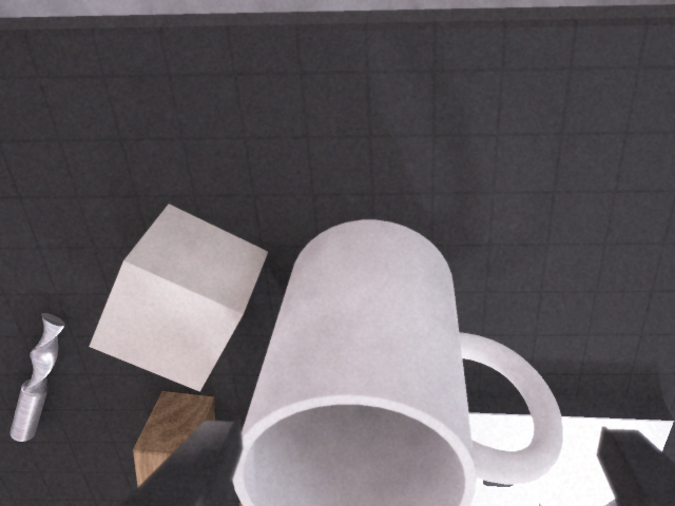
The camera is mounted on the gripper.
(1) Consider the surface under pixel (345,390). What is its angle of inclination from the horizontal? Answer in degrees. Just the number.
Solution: 87
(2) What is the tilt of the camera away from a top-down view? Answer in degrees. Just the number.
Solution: 32
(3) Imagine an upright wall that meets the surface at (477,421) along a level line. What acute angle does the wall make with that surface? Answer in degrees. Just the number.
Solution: 90
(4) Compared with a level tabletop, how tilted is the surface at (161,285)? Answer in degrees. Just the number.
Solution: 1
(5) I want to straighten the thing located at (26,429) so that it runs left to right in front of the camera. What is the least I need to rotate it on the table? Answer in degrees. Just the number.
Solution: 66
